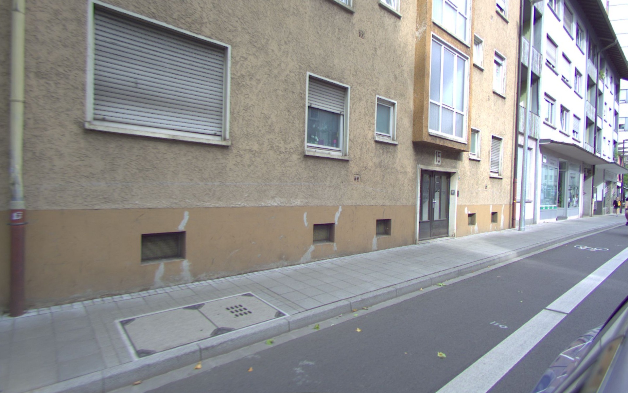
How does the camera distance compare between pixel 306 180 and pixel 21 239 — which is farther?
pixel 306 180

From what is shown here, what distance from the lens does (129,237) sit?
13.7 feet

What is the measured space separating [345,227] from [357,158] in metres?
1.45

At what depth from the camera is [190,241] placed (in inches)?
184

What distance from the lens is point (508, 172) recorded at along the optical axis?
12.7 meters

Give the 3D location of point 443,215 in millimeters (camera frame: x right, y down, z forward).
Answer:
(4198, 697, 10238)

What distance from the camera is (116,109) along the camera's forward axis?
412cm

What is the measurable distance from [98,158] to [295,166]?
3.03m

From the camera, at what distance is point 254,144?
5320 mm

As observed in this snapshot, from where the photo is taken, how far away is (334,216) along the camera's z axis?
6567mm

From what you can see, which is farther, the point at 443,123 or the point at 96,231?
the point at 443,123

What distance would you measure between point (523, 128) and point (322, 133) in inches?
429

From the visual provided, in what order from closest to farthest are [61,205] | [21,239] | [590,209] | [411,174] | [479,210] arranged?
1. [21,239]
2. [61,205]
3. [411,174]
4. [479,210]
5. [590,209]

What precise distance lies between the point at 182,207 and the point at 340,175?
3238 millimetres

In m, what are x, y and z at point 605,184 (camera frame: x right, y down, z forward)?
(24.74, -0.65, 27.15)

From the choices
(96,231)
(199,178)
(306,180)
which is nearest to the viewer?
(96,231)

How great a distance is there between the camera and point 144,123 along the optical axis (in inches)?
171

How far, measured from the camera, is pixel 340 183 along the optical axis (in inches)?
262

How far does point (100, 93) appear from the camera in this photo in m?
4.02

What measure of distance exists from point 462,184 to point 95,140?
9.69 m

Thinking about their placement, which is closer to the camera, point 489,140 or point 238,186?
point 238,186

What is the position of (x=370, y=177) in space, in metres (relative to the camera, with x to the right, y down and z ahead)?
(1.36, -0.31, 7.25)

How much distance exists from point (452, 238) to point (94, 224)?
28.8 feet
